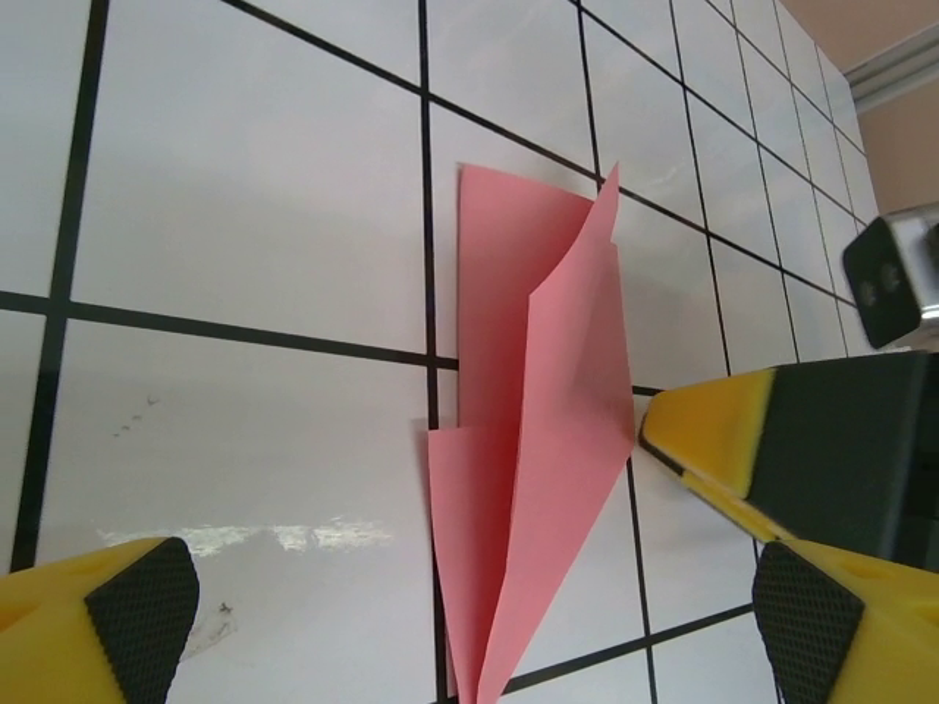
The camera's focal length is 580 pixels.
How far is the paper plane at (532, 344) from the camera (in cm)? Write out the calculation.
Actual span: about 17.4 cm
Edges: (526, 645), (536, 182)
Span in pixels = sqrt((536 - 526)^2 + (645 - 182)^2) = 463 px
Distance from the camera = focal length * actual span / span in pixels = 580 * 17.4 / 463 = 21.8 cm
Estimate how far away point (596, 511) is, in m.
0.22
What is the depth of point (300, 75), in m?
0.18
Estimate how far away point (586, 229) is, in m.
0.23
